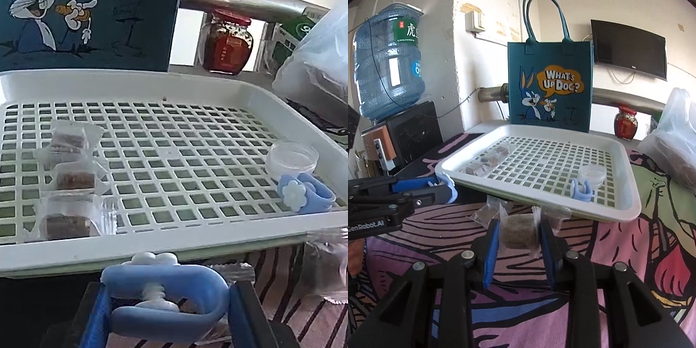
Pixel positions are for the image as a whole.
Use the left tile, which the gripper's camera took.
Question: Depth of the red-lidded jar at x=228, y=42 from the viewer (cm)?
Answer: Approximately 55 cm.

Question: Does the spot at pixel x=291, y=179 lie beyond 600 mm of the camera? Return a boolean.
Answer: False

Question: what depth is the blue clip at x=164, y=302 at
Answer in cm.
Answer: Approximately 11 cm.

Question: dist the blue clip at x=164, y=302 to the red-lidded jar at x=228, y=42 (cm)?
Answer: Approximately 51 cm.

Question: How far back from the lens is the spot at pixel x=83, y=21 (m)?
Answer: Approximately 0.43 m.

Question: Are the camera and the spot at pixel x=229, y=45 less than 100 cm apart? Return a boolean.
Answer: True

